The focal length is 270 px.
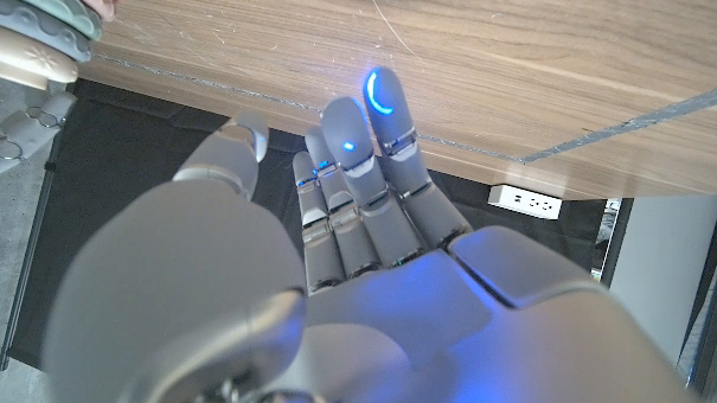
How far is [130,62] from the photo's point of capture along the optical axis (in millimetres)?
498

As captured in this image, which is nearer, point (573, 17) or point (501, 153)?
point (573, 17)

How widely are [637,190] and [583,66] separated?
1.174ft

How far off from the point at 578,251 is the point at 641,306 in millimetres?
142

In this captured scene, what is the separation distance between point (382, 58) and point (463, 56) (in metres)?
0.07

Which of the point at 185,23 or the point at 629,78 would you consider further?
the point at 185,23

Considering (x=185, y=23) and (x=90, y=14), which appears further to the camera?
(x=185, y=23)

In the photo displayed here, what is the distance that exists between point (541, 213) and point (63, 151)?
4.502ft

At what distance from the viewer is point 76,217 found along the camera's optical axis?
81.2cm

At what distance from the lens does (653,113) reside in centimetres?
22.2

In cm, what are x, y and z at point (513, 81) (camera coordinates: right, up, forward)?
(13.6, 9.6, 23.4)

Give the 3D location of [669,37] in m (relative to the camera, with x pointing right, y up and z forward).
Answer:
(0.178, 0.086, 0.154)

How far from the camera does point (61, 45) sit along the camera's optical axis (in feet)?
0.60

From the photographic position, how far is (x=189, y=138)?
0.76m

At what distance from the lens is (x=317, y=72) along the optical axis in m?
0.33

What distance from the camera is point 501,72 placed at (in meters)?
0.23

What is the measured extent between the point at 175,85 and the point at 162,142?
10.78 inches

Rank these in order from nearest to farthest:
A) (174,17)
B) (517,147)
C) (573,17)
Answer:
(573,17) < (174,17) < (517,147)

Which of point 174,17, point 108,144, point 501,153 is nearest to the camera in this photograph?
point 174,17

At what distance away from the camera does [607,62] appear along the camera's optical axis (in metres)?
0.18

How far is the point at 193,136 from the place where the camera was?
0.76 m

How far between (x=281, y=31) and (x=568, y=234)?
2.410 ft

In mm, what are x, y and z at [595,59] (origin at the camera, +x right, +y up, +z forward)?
(163, 89, 184)
